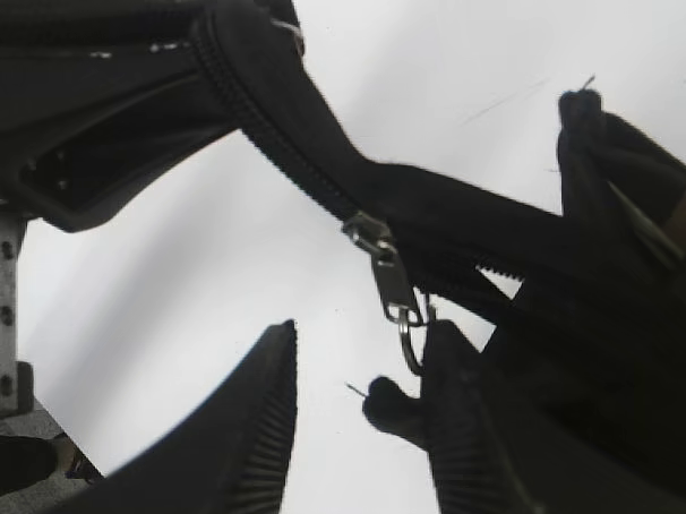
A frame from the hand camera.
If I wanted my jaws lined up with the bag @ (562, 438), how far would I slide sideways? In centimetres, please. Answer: right by 2.7 centimetres
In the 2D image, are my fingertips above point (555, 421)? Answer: yes
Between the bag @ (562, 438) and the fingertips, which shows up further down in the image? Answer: the bag @ (562, 438)
